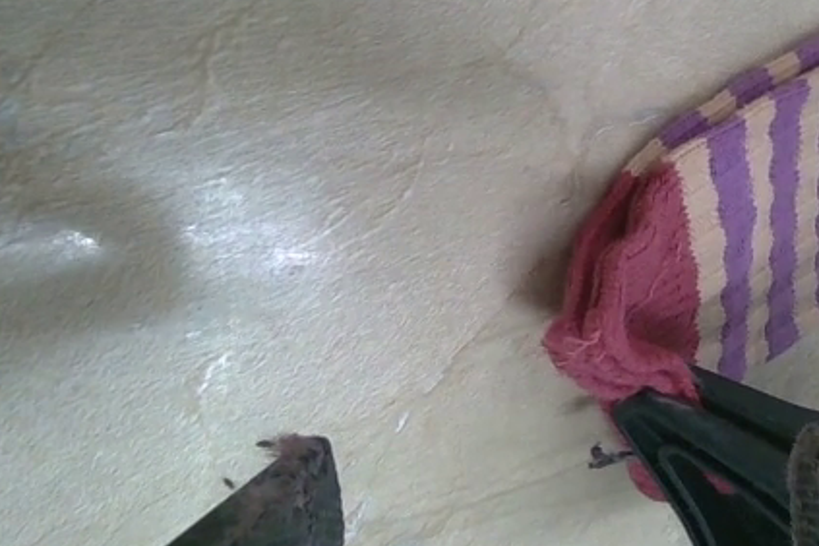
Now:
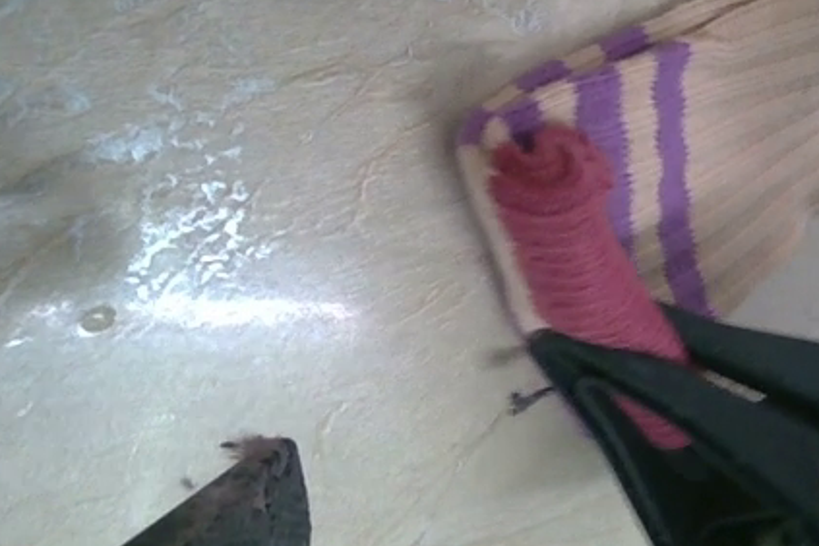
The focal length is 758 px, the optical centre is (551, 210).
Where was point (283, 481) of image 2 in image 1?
on the gripper
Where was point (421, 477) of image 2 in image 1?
[349, 438]
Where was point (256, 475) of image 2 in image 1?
on the gripper
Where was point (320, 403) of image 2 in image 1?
[189, 351]
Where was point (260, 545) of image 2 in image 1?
on the gripper
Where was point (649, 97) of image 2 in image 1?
moved
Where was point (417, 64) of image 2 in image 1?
out of view
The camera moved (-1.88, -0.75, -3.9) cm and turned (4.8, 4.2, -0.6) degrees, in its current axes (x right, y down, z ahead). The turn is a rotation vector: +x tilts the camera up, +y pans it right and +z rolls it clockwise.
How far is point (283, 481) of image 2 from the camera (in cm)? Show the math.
In image 1: it moves with the camera, so can't triangulate
Depth by eye ≈ 8.8 cm
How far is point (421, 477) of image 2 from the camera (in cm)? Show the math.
In image 1: (349, 438)
Lens distortion: small
Without the rotation = (349, 438) rotated by (-4.8, -4.2, 0.6) degrees = (278, 513)
Shift in x = 278 - 421 = -143 px
Pixels from centre = 278 - 551 = -273 px
Depth = (focal length * move right - pixels from centre * move ahead) / shift = (758 * (-1.88) - (-273) * (-3.9)) / (-143) = (-1425.04 - 1064.7) / (-143) = -2489.74 / (-143) = 17.4 cm
